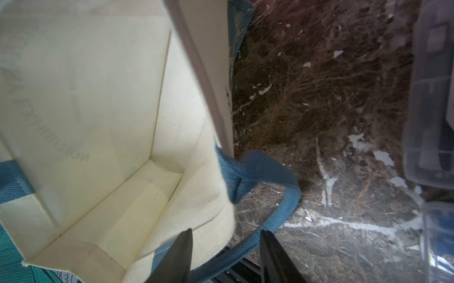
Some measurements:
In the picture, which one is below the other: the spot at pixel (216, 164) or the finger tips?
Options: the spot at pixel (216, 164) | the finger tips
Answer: the finger tips
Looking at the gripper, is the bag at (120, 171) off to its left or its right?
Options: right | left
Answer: left
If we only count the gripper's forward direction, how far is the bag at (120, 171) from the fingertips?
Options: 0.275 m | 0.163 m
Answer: 0.163 m
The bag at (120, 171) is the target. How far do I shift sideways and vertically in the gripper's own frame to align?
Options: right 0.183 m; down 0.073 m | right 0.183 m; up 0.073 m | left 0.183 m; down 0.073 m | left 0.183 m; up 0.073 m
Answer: left 0.183 m; down 0.073 m
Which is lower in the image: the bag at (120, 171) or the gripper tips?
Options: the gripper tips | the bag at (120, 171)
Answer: the gripper tips
